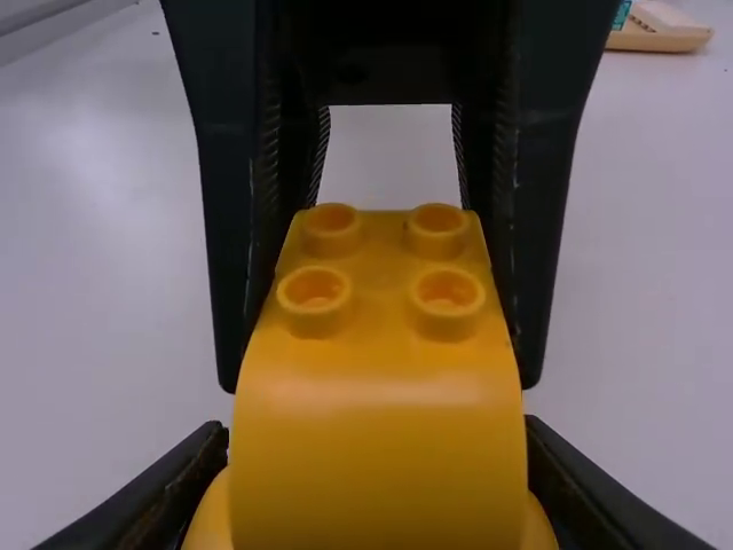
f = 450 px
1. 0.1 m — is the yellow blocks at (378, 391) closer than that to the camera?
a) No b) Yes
b
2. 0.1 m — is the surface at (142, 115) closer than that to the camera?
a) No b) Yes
a
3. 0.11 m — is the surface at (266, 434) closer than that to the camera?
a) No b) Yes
b
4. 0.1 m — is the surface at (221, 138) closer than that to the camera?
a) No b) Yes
b
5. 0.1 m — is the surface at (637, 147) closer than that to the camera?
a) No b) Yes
a
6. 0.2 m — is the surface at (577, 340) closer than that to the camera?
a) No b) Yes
b
